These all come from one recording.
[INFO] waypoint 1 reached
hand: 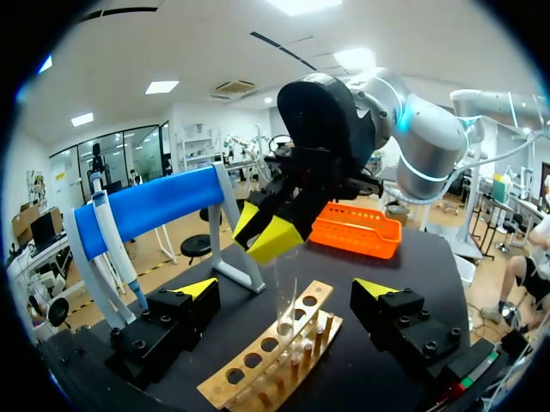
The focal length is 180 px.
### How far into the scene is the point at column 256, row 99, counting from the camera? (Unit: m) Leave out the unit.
4.45

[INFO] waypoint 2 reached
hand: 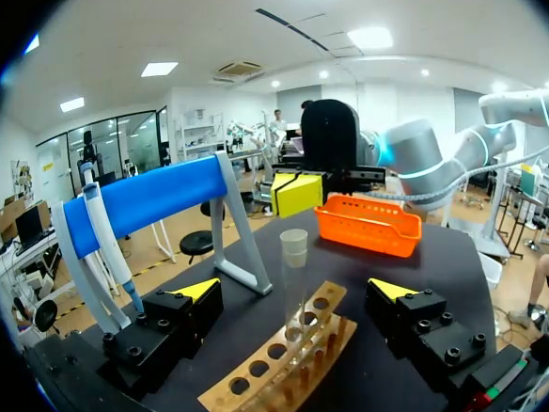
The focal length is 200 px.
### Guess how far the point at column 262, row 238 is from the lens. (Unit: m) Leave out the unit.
0.58

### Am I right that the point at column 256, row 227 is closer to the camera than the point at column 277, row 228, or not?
no

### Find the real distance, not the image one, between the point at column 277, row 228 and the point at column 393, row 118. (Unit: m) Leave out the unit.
4.90

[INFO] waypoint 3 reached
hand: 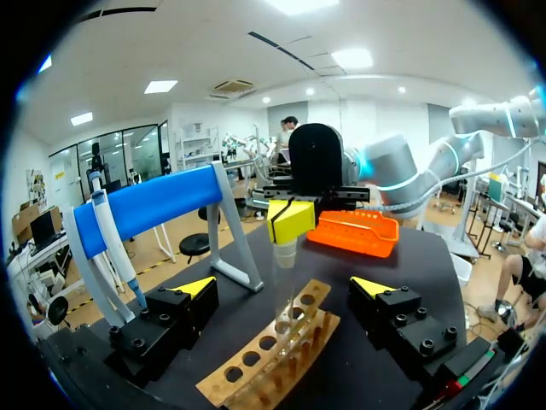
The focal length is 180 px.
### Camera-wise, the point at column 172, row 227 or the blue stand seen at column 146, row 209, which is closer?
blue stand seen at column 146, row 209

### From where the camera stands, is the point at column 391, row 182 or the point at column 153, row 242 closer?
point at column 391, row 182

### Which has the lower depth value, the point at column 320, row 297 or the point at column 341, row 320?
point at column 320, row 297

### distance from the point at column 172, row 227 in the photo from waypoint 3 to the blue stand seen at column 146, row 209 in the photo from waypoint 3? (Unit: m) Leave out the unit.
2.79

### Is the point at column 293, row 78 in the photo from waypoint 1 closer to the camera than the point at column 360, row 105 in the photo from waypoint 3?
yes

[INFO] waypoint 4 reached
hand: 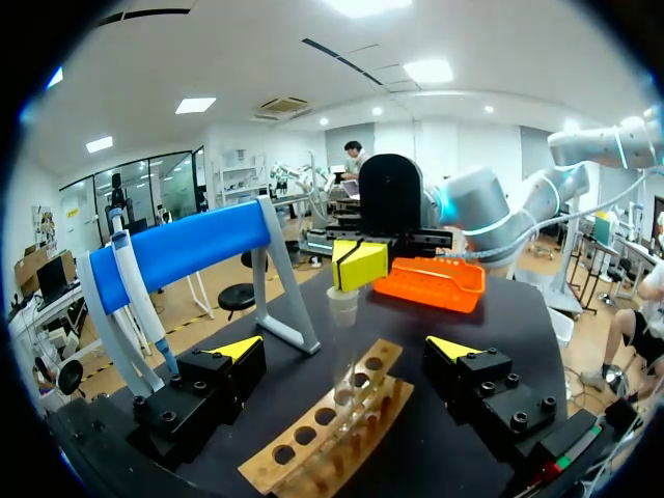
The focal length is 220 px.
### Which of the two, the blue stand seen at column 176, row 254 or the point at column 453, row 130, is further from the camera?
point at column 453, row 130

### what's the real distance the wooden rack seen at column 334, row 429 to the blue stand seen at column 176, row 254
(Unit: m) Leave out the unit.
0.25

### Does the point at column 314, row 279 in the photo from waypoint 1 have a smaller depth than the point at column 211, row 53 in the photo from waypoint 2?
yes

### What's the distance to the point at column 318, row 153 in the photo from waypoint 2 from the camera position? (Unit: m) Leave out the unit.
0.22

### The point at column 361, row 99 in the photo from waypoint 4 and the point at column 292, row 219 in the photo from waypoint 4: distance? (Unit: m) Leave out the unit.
3.16

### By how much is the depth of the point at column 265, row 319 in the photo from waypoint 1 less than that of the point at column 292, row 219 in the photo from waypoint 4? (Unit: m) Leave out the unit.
4.86

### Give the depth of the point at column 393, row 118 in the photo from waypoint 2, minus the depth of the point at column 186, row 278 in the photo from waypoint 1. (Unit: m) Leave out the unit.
3.52

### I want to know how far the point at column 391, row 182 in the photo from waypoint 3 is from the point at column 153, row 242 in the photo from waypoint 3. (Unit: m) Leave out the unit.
2.74

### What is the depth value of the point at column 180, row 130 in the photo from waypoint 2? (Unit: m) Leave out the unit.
4.14

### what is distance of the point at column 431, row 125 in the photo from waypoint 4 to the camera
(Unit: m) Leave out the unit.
4.06

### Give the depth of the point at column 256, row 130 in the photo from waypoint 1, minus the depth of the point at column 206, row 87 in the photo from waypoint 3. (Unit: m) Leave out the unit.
2.80

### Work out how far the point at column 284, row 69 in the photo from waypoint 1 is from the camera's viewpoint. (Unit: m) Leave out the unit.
2.71

